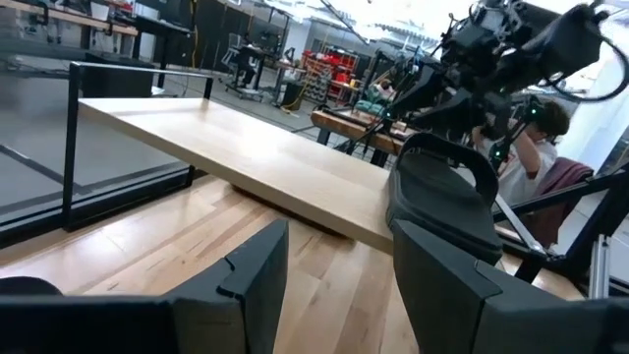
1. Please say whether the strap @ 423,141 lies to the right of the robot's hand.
Yes.
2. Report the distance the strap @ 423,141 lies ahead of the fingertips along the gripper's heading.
22.9 centimeters.
